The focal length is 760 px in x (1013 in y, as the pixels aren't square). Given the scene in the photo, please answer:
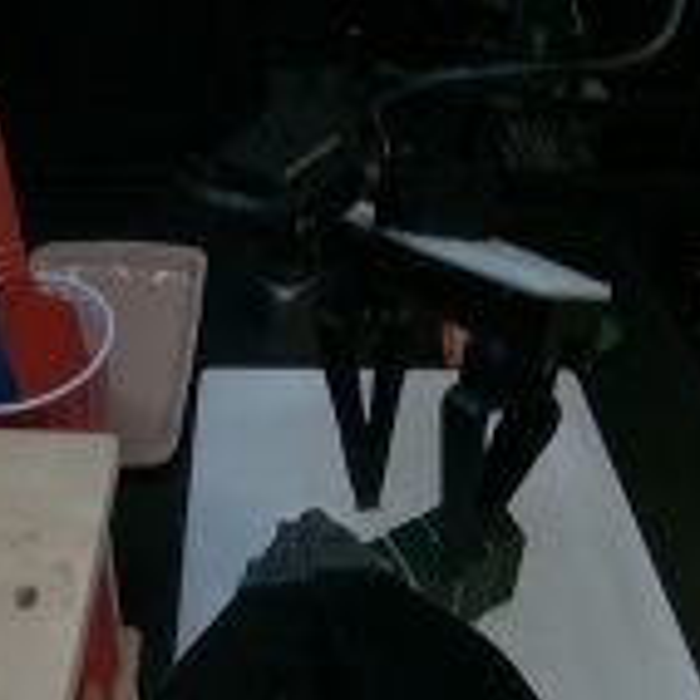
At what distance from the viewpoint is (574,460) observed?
456 millimetres

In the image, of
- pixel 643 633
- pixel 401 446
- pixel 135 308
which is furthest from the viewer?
pixel 135 308

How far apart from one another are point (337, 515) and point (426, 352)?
0.472ft

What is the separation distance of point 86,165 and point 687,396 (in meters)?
0.535

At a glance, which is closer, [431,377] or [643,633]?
[643,633]

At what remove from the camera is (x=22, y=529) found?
261 mm

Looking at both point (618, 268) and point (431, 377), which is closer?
point (431, 377)

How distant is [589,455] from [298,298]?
0.682 ft

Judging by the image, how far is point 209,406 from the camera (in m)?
0.473

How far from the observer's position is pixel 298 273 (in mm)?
556

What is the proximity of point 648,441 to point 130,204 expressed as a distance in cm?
44.6

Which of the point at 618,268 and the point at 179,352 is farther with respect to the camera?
the point at 618,268

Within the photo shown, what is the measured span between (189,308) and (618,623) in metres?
0.326

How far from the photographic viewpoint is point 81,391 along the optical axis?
32.8 cm

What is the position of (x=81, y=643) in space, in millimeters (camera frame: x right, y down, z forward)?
(-87, 71, 235)

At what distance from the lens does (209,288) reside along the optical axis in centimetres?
57.7

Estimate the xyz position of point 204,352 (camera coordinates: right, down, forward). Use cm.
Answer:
(-10.0, 0.2, 51.8)

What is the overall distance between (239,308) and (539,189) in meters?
0.295

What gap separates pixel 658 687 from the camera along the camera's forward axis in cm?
35.1

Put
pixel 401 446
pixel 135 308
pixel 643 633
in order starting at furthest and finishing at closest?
pixel 135 308, pixel 401 446, pixel 643 633

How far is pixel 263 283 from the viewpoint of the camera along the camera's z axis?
0.542 meters

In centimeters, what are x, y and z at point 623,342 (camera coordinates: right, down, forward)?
(19.0, -0.3, 54.8)

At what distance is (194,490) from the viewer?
1.372 ft
